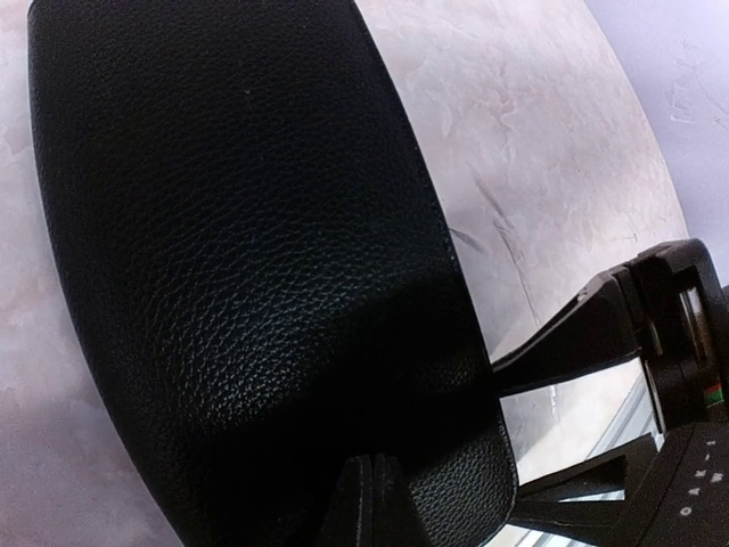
1. How far does the spot at (619, 333) lie from the point of view of this shot?
roughly 9.9 cm
2. How far does the spot at (345, 62) lie from the point of view of this shot?
roughly 11.3 cm
3. How far does the spot at (129, 520) lie from the point of view of this shot?
roughly 8.8 cm
4. How far does the spot at (695, 331) lie from the point of view of this shot?
roughly 8.6 cm
5. How far does the spot at (488, 89) lie from the point of view of this shot?
roughly 21.4 cm
